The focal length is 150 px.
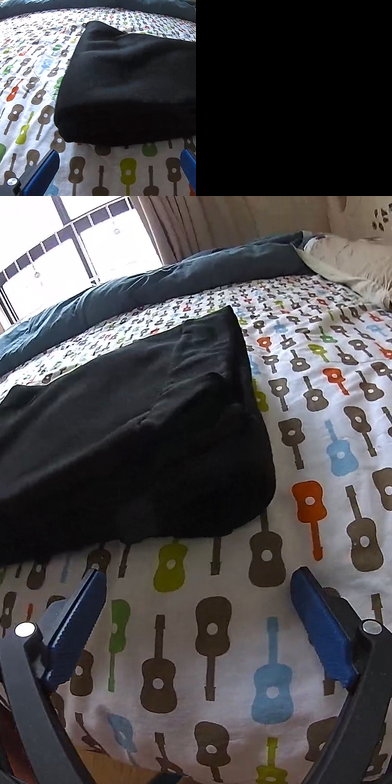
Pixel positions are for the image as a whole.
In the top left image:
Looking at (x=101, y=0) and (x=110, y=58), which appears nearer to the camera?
(x=110, y=58)

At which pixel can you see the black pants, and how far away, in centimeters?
(151, 87), 14.1 centimeters

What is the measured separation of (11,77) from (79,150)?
0.19 m

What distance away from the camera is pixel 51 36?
36.6 centimetres

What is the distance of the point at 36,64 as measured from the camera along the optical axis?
26.5cm

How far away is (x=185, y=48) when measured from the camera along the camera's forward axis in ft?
0.69

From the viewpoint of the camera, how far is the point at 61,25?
43.1cm

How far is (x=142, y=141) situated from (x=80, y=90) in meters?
0.08

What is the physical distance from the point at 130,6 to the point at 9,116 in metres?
0.74

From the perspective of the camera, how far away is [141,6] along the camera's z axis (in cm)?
64.1

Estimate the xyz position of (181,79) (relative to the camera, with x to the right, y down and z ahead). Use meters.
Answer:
(0.099, -0.024, 0.156)

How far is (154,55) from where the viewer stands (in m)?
0.20

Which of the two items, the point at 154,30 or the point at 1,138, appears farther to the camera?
the point at 154,30

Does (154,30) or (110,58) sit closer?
(110,58)

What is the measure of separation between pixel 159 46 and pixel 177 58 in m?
0.04

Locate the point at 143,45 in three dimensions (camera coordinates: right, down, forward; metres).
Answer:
(0.066, -0.081, 0.209)

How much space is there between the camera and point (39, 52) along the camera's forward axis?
298 mm

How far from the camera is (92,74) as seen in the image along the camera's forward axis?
156 mm

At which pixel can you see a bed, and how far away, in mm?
(0,87), 221 mm
